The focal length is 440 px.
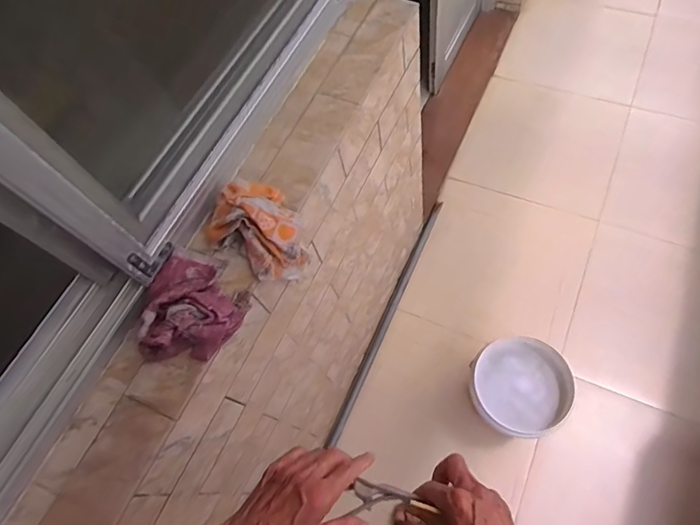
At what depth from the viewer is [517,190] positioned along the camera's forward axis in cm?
182.3

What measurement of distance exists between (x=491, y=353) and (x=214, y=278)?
89.4 centimetres

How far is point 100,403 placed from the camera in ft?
2.03

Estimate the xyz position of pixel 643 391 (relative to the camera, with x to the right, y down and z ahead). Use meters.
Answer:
(0.944, 0.415, 1.375)

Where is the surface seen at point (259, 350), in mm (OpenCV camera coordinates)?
(-156, 152, 772)

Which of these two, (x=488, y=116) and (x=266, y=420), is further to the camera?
(x=488, y=116)

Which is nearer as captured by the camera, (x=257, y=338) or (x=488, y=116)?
(x=257, y=338)

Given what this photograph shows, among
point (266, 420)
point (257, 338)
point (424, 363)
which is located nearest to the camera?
point (257, 338)

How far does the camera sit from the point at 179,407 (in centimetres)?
60.7

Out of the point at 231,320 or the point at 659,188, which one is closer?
the point at 231,320

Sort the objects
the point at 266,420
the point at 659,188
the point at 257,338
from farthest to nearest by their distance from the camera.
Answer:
the point at 659,188, the point at 266,420, the point at 257,338

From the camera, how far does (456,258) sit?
169.3 cm

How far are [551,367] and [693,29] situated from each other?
2056 millimetres

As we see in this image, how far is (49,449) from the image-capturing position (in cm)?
59.4

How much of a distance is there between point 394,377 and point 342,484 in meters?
1.10

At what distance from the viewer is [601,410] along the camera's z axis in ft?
4.61

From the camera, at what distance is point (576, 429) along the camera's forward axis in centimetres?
141.9

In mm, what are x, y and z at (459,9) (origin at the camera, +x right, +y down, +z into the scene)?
(471, -1089, 1912)

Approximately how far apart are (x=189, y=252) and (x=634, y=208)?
175.4 centimetres

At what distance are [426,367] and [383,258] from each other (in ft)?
1.42

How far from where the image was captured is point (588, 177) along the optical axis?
5.998ft

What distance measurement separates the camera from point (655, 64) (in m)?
2.03

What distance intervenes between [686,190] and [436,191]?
1.04 meters
